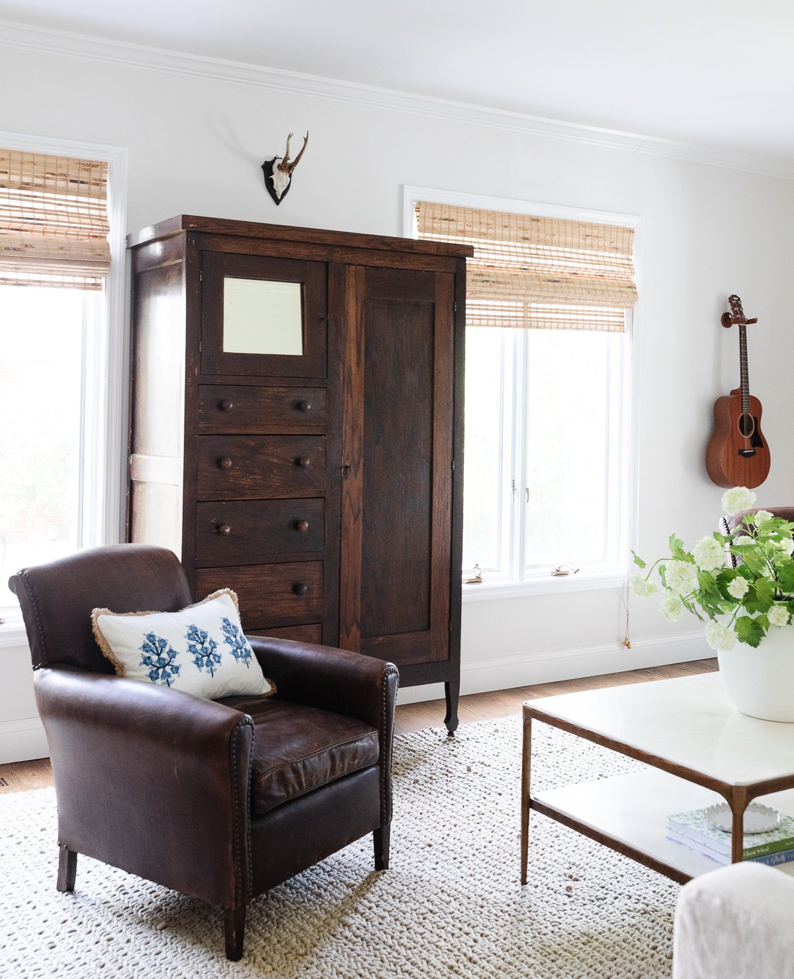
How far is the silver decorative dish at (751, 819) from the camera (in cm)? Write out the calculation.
Endpoints: (705, 818), (781, 816)
Real span ≈ 17.2 cm
Span in the image = √((781 - 705)² + (818 - 816)²) = 76 px
Focal length ≈ 990 px
Depth = focal length × real span / span in the image = 990 × 17.2 / 76 = 224.1 cm
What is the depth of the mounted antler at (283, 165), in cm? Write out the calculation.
Endpoints: (308, 132), (278, 205)
Real span ≈ 29.6 cm
Span in the image = √((308 - 278)² + (205 - 132)²) = 79 px
Depth = focal length × real span / span in the image = 990 × 29.6 / 79 = 370.9 cm
